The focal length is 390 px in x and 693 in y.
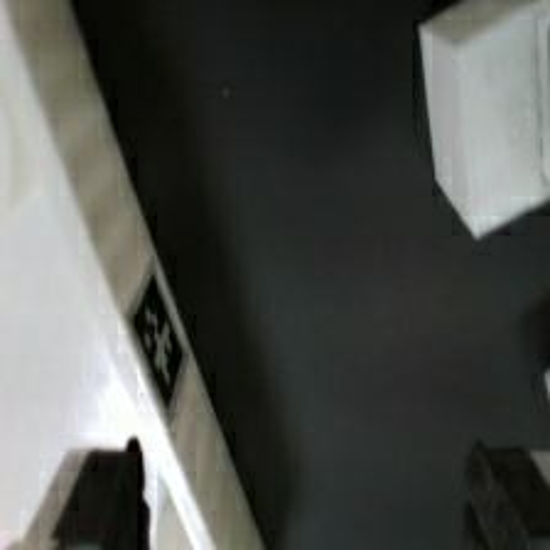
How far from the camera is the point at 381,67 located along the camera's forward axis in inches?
4.85

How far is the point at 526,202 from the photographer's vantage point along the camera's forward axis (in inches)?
4.10

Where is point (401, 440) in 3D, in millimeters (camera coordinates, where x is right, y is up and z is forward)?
(49, -38, 156)

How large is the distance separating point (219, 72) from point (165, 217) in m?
0.035

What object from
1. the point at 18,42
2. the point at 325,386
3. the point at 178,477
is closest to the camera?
the point at 18,42

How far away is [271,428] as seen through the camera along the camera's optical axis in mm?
155

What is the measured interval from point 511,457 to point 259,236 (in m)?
0.084

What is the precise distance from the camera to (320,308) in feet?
0.465

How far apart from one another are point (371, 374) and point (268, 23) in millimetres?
81

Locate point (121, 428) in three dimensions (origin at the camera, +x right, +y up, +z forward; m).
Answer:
(-0.062, -0.035, 0.153)

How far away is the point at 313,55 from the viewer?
0.400 feet

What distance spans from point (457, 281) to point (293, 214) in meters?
0.061

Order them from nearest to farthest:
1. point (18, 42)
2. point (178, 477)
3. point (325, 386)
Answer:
point (18, 42) < point (178, 477) < point (325, 386)

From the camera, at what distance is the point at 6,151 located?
129 mm

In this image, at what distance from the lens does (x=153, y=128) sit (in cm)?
12.9

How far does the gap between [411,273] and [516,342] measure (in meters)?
0.045

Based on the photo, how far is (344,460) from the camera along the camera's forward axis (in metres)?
0.157

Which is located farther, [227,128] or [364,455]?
[364,455]

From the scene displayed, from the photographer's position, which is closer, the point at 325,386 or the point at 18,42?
the point at 18,42

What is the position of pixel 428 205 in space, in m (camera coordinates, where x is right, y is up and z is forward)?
(0.052, 0.013, 0.134)

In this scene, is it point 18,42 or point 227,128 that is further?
point 227,128

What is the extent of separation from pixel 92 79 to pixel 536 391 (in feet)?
0.566

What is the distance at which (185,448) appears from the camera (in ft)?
0.431
